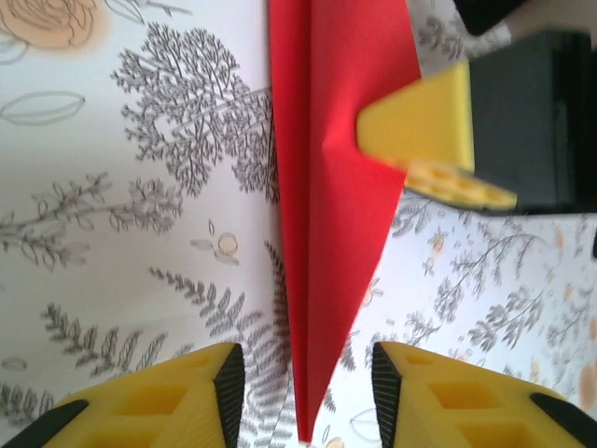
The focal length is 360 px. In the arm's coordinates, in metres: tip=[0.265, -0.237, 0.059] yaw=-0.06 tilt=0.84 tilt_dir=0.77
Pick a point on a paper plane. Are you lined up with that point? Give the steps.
Paper plane: pixel (326, 188)
Spot straight below the gripper: (232, 334)
Error right in the image ≈ 0.022 m
Error up in the image ≈ 0.051 m
Image right, in the arm's axes = (cos(yaw), sin(yaw)) = (cos(-0.06), sin(-0.06)) = (0.998, -0.060)
Image up, in the arm's axes = (-sin(yaw), cos(yaw)) = (0.060, 0.998)
Move = error right * image right + error up * image up = 0.022 * (0.998, -0.060) + 0.051 * (0.060, 0.998) = (0.025, 0.050) m
Target = tip + move = (0.265, -0.237) + (0.025, 0.050) = (0.290, -0.187) m
Distance to move = sqrt(0.025^2 + 0.050^2) = 0.056 m
Lined up (within 0.02 m)? 0.056 >= 0.02, so no
